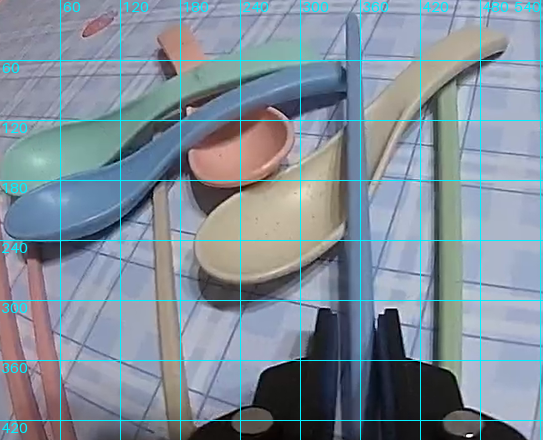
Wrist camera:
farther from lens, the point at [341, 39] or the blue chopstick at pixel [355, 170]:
point at [341, 39]
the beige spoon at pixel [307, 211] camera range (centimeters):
15.3
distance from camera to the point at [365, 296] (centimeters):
12.4
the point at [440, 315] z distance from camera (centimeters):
13.0
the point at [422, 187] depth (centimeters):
15.9
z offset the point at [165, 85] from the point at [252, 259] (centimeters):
5.8
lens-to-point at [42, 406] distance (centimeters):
15.3
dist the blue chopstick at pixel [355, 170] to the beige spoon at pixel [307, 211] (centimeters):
1.9
